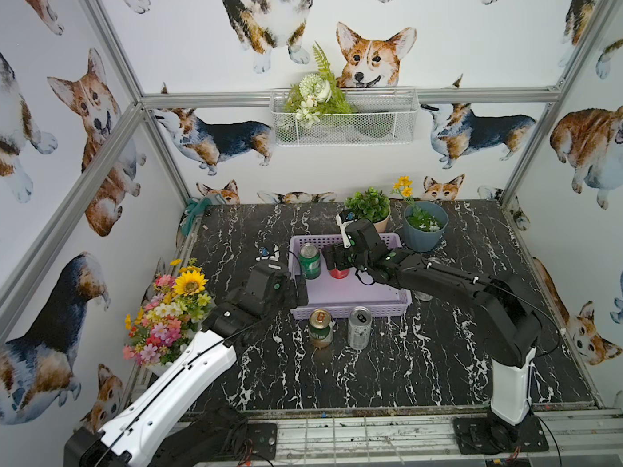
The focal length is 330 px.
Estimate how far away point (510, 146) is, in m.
1.106
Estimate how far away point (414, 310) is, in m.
0.964
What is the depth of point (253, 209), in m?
1.238
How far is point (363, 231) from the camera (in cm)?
70.5
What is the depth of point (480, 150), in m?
1.118
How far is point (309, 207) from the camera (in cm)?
124.2
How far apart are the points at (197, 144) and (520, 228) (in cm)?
116.1
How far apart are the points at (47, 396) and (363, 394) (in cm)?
65.1
